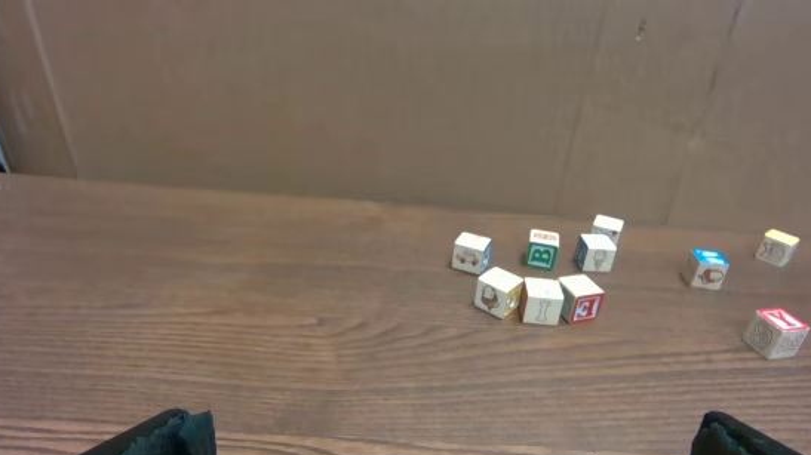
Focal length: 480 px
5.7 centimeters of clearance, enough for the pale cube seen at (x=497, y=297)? Yes.
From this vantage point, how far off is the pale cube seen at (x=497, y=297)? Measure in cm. 40.6 centimeters.
